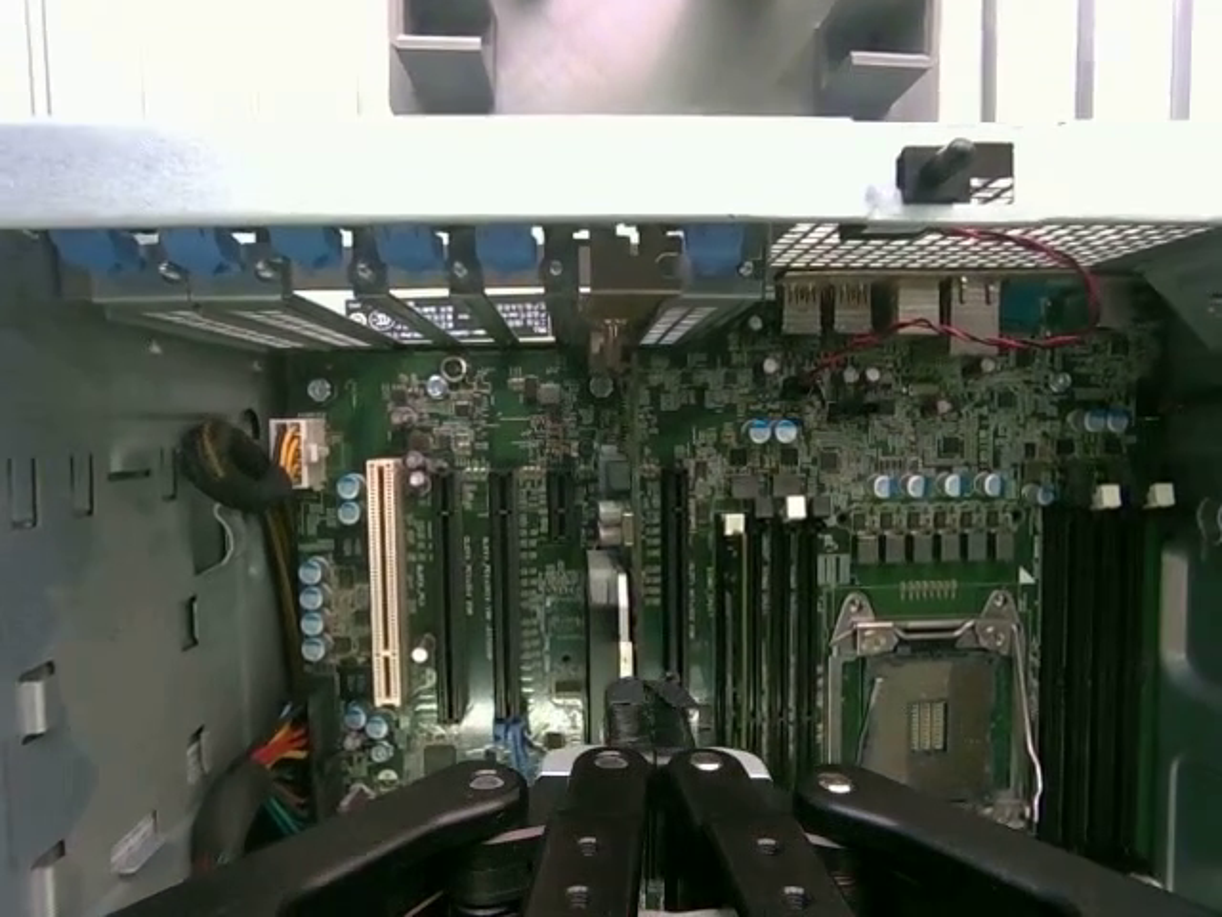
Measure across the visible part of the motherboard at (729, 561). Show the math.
Real size ~ 27.5 cm
Opposite edges: (299, 554), (1044, 567)
Size in pixels = sqrt((1044 - 299)**2 + (567 - 554)**2) = 745 px
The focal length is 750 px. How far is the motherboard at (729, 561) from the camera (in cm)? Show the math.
Depth = focal length * real size / size in pixels = 750 * 27.5 / 745 = 27.7 cm
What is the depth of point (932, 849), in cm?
8.7
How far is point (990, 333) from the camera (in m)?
0.247
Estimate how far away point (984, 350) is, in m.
0.246
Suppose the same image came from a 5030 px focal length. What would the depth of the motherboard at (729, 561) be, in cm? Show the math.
Depth = focal length * real size / size in pixels = 5030 * 27.5 / 745 = 185.7 cm
